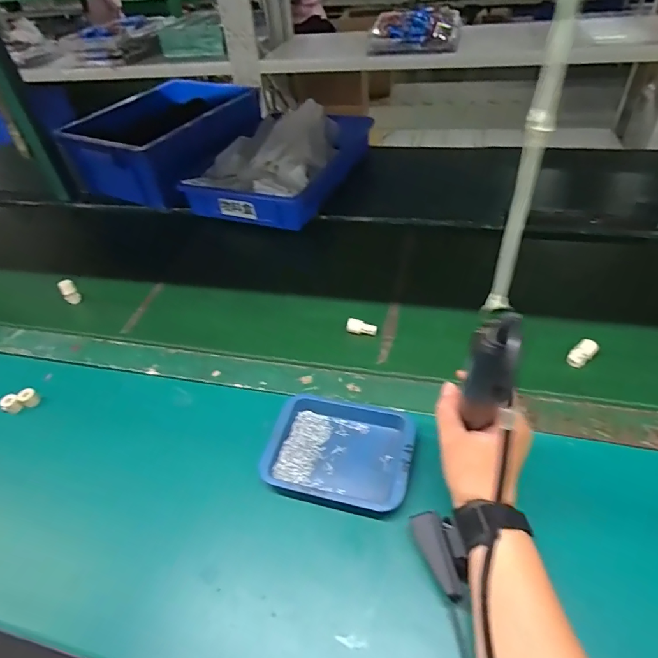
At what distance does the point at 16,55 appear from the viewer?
7.005 feet

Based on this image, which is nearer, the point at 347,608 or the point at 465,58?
the point at 347,608

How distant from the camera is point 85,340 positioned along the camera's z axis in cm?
65.9

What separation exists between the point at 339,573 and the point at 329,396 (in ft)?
0.675

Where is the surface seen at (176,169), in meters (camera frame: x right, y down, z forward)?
(-0.323, -0.338, 0.934)

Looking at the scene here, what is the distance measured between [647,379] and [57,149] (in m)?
1.177

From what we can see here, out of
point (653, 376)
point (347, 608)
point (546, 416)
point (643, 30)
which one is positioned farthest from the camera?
point (643, 30)

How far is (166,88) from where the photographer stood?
3.672 ft

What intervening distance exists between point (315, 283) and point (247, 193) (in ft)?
1.169

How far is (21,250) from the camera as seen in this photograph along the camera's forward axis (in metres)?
1.103

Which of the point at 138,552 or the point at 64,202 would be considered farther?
the point at 64,202

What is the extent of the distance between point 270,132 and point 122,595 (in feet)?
3.208

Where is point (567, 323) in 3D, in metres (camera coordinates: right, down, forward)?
(0.343, -0.008, 0.635)

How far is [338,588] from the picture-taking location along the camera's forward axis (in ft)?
1.334

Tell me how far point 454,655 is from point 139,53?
2689 mm

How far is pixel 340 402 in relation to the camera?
54.3cm

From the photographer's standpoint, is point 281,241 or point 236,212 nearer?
point 236,212

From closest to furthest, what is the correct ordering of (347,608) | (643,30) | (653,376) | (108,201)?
(347,608)
(653,376)
(108,201)
(643,30)

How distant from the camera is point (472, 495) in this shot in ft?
1.257

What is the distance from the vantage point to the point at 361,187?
3.734 feet

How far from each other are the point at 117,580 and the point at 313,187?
79.4 centimetres

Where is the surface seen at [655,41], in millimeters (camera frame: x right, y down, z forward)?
(1234, -1084, 1664)

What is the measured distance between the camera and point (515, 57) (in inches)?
74.00
